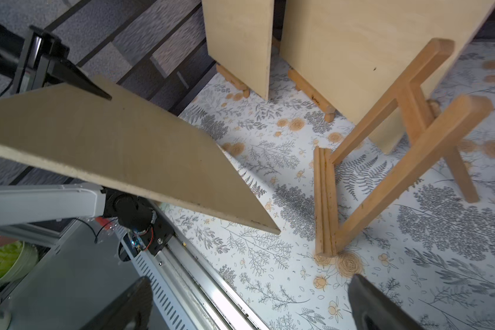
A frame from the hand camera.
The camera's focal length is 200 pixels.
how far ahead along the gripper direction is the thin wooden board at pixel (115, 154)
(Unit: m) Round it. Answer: 0.12
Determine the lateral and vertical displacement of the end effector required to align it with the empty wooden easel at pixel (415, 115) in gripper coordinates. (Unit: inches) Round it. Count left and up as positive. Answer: [-6, 2]
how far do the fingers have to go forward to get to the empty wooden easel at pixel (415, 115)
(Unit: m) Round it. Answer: 0.13
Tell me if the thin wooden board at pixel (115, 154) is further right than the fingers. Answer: No.
